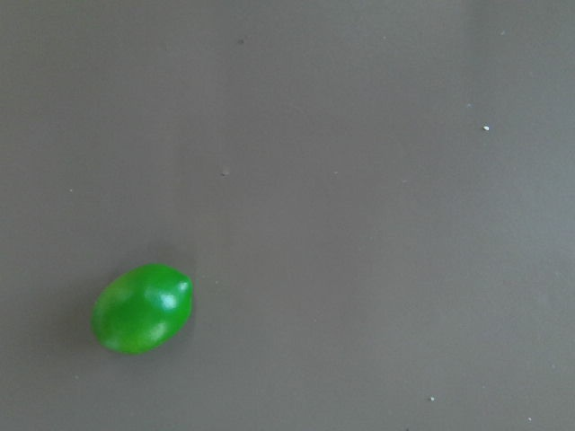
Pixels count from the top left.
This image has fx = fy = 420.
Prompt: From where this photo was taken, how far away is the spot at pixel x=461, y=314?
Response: 28.1 centimetres from the camera.

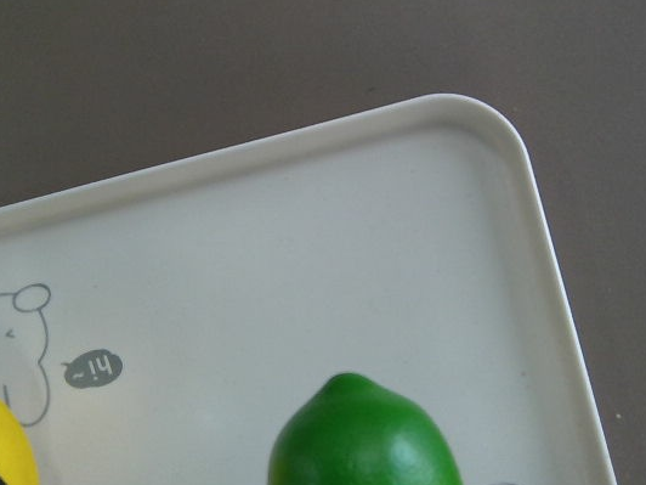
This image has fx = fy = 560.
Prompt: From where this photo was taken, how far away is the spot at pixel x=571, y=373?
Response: 22.2 centimetres from the camera.

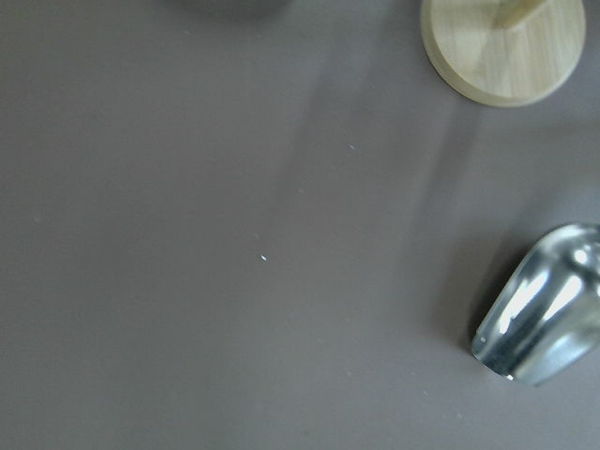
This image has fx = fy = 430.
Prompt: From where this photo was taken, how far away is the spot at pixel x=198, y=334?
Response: 34.6 centimetres from the camera.

